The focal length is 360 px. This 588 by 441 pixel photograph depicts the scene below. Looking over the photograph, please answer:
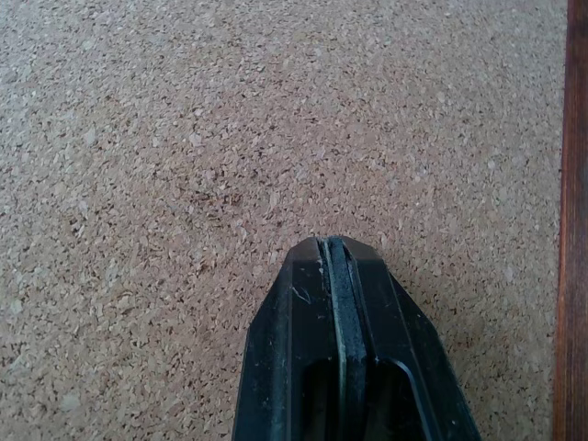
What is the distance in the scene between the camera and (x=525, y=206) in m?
0.118

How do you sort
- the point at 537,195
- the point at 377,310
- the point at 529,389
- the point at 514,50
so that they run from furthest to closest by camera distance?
the point at 514,50
the point at 537,195
the point at 529,389
the point at 377,310

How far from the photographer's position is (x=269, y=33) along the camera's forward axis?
0.135 m

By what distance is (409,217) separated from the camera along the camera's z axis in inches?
4.47

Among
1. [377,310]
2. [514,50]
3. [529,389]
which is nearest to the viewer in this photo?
[377,310]

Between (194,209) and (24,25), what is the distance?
9.6cm

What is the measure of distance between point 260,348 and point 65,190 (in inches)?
3.26

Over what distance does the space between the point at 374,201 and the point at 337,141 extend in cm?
2.4

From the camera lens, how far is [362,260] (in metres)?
0.080

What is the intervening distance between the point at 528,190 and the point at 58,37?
172 millimetres

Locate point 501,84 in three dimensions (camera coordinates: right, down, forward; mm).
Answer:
(78, -52, 135)

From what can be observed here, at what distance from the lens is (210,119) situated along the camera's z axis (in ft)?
0.394

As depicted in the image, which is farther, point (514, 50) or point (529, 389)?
point (514, 50)

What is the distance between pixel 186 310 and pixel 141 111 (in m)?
0.067

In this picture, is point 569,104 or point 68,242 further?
point 569,104

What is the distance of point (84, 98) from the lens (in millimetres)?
119

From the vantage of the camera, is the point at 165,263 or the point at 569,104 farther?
the point at 569,104

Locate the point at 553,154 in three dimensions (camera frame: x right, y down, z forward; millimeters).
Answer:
(91, -24, 126)

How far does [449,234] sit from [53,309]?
0.116 meters

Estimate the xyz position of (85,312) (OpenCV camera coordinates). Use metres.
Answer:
(-0.056, 0.024, 0.096)

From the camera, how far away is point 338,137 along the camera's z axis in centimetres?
12.2

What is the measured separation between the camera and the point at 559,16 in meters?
0.150

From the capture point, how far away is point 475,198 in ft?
0.386
